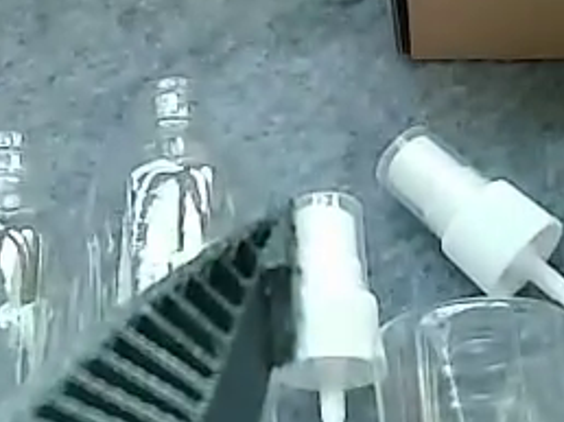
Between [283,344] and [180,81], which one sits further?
[180,81]

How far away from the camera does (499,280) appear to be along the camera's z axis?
0.718 feet

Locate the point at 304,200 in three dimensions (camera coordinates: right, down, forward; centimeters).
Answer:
(0.6, -0.3, 24.2)

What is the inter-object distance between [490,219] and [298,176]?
5.3 cm

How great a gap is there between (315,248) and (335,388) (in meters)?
0.030

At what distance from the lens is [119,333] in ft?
0.361

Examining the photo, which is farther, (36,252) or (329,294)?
(36,252)

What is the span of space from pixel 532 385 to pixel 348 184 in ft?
0.212

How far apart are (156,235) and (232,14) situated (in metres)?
0.069

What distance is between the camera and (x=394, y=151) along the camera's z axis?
23.9cm

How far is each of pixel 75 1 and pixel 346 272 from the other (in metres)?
0.125

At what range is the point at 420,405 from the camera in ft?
0.724

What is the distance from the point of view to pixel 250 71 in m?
0.266

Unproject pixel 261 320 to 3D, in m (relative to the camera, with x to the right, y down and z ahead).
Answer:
(-0.003, 0.013, 0.125)

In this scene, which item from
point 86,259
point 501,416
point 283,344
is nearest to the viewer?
point 283,344

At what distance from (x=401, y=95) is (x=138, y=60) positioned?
74 mm

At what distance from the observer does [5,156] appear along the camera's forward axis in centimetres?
26.7

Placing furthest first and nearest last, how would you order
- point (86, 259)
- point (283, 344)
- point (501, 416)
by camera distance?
point (86, 259) → point (501, 416) → point (283, 344)

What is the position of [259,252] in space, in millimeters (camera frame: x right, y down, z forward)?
(-3, 5, 126)

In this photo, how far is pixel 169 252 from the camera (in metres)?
0.246

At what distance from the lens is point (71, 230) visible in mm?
253

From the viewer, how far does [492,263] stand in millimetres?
218

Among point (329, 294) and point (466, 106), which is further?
point (466, 106)
